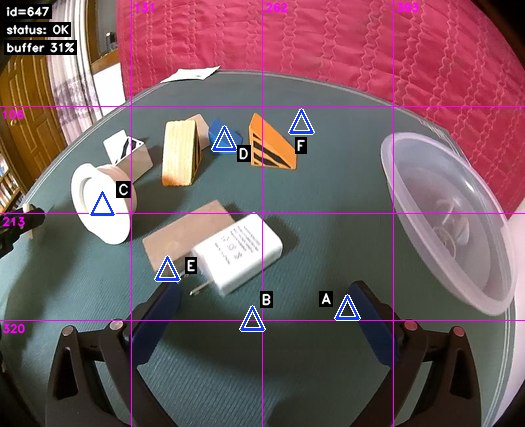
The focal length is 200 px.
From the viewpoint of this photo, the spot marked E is 11.2 centimeters away.
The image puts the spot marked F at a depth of 23.8 centimeters.
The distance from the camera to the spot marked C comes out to 11.0 centimeters.
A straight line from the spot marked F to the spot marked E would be 23.1 centimeters long.
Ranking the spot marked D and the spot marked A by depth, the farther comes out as the spot marked D.
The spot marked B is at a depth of 10.6 centimeters.
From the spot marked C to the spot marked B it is 12.9 centimeters.
